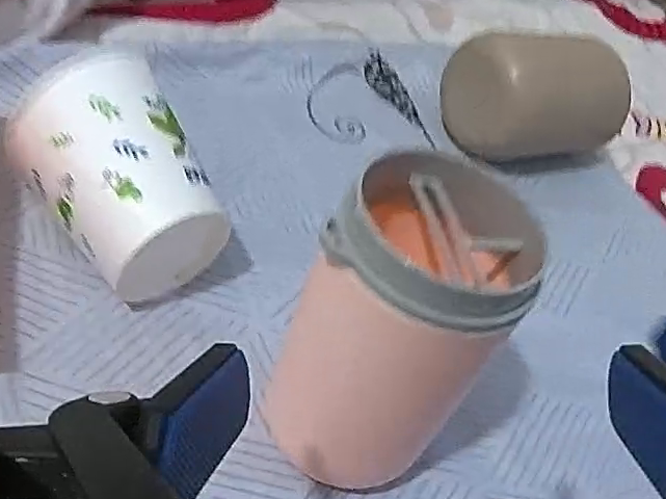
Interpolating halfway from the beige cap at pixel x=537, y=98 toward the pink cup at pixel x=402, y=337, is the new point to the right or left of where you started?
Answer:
Left.
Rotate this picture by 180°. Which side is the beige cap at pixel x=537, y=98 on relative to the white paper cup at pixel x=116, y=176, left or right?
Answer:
Left.
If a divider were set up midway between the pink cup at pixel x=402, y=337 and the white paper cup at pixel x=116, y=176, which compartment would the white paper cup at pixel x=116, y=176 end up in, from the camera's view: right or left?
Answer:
Left.
